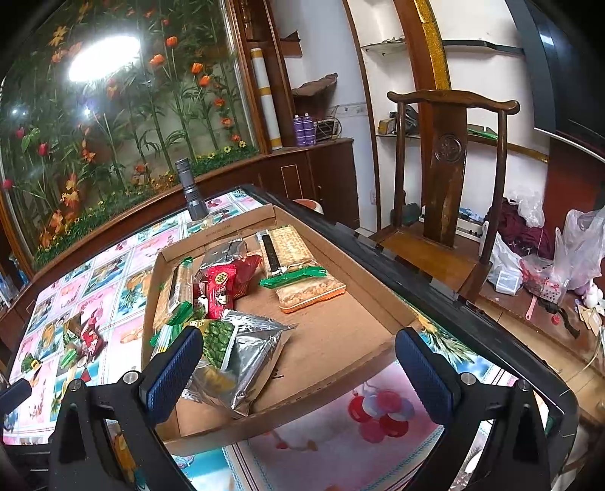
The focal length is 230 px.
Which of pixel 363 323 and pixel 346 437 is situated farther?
pixel 363 323

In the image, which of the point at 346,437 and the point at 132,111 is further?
the point at 132,111

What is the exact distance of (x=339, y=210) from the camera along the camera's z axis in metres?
1.659

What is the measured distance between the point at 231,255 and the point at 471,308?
272mm

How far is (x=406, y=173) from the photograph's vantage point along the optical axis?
1.179 meters

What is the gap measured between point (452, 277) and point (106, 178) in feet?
5.457

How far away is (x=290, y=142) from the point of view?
1.438m

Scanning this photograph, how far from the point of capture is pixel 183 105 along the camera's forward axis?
1.021 meters

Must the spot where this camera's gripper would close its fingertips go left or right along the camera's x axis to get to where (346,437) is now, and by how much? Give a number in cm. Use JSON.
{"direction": "right", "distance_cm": 3.0}

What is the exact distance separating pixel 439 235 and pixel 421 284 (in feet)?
1.920

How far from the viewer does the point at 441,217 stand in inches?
25.16

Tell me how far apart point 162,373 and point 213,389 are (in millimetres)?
77

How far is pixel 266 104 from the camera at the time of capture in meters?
1.299

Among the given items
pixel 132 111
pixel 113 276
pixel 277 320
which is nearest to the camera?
pixel 277 320

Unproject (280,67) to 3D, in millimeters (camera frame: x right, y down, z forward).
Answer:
(-122, -1266, 1128)

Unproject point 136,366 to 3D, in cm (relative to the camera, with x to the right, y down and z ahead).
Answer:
(-17.5, 11.4, 18.6)

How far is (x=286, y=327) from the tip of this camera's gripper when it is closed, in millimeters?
43

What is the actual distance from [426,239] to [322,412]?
75.8 centimetres

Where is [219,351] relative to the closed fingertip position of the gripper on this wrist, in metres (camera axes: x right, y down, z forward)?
(-0.055, 0.026, 0.015)

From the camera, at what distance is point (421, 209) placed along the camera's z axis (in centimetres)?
112.2

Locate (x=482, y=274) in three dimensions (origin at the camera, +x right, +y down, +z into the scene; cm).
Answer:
(55.4, 4.2, 53.7)

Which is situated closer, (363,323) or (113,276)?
(363,323)

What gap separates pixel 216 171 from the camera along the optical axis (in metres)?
1.226

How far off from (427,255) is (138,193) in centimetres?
144.4

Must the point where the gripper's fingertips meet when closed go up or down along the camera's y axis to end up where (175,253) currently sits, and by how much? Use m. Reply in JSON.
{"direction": "up", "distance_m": 0.047}

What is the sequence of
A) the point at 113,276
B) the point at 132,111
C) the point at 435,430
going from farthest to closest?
the point at 132,111 → the point at 113,276 → the point at 435,430

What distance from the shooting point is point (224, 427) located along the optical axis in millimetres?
103
